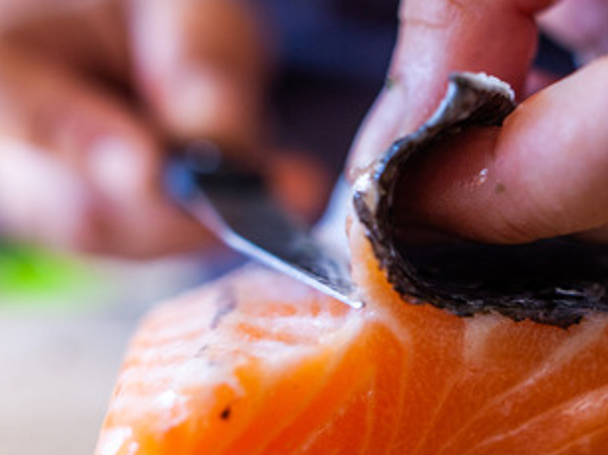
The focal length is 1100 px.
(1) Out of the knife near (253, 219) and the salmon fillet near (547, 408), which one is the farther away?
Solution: knife
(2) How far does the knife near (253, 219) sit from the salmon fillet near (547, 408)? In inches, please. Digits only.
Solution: 3.1
